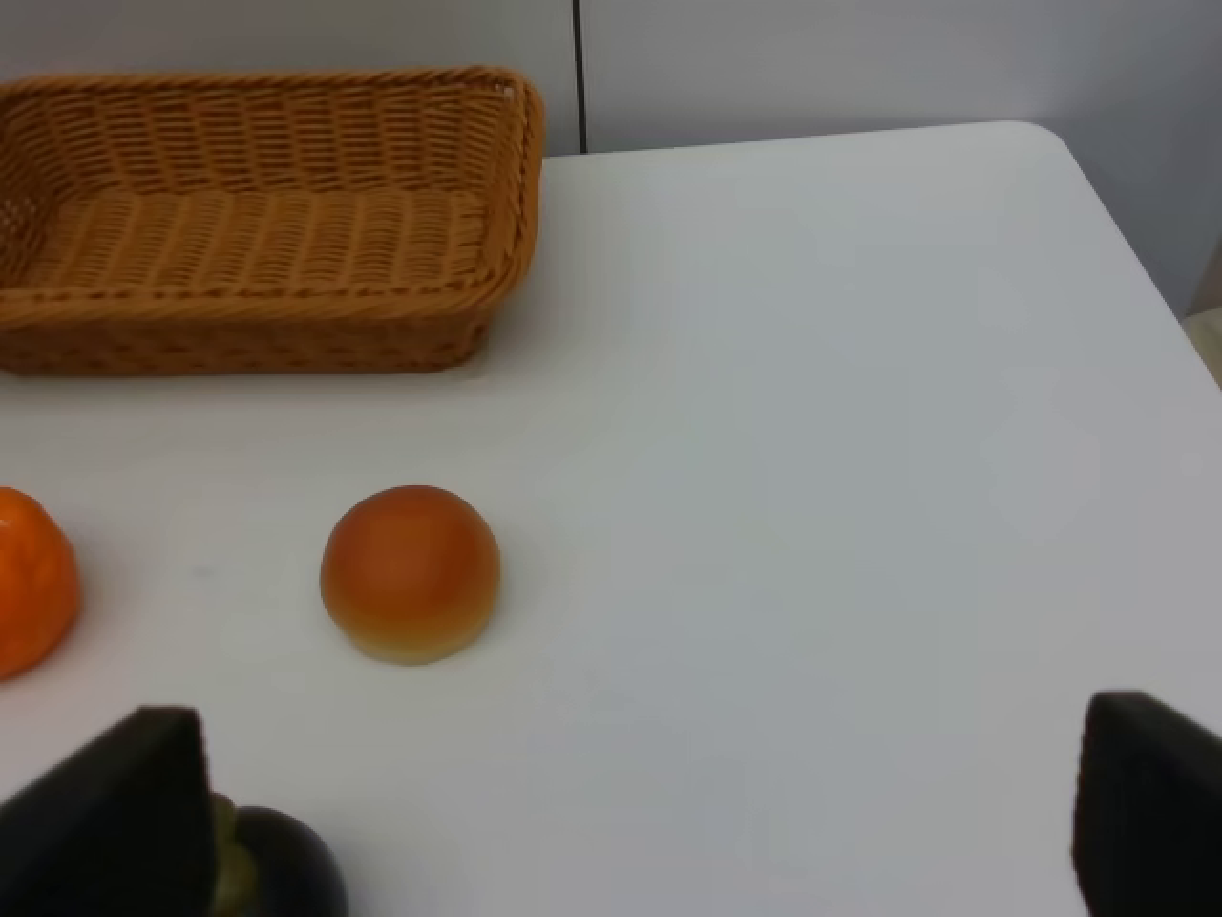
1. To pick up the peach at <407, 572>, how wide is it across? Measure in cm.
6 centimetres
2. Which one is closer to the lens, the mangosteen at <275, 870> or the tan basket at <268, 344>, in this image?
The mangosteen
